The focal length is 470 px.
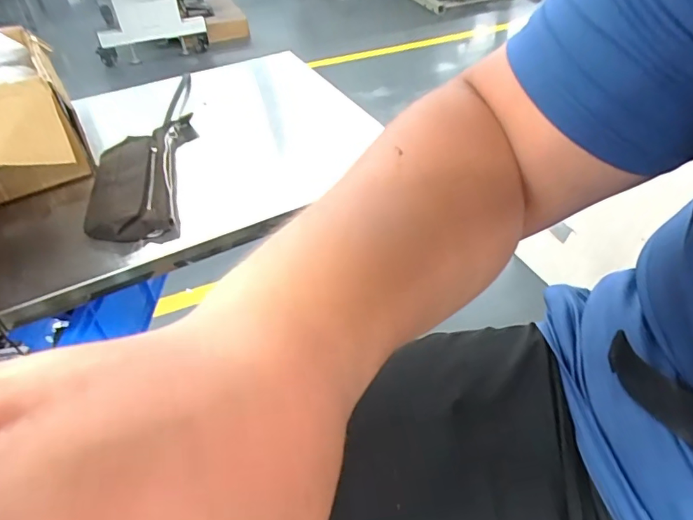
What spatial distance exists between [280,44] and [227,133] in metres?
2.056

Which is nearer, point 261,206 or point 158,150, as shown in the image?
point 158,150

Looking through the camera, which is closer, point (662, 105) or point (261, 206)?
point (662, 105)

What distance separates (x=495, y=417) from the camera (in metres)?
0.304

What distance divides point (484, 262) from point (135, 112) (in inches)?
36.36

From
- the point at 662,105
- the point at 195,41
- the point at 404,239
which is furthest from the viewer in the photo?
the point at 195,41

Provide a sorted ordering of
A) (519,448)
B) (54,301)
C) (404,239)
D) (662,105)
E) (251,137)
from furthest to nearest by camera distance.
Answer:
(251,137)
(54,301)
(519,448)
(662,105)
(404,239)

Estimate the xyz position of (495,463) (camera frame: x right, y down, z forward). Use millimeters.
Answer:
(94, 128, 295)

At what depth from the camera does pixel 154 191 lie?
0.643 metres

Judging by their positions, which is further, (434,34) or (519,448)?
(434,34)

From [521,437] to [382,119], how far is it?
71.87 inches

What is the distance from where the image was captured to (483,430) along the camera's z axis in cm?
30.2

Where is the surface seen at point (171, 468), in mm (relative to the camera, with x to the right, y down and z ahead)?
(-30, 36, 81)

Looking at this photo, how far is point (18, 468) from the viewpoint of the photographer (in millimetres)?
69

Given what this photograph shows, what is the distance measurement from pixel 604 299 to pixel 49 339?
92.5 centimetres

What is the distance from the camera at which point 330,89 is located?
0.877m

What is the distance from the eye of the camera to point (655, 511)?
0.788 ft

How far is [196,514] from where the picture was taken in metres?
0.079

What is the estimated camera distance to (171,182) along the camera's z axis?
638 millimetres

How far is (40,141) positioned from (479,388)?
0.544 meters

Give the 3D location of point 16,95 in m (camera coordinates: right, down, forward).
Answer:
(-0.397, -0.199, 0.562)

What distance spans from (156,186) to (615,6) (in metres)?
0.590

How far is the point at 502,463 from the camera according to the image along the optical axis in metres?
0.294
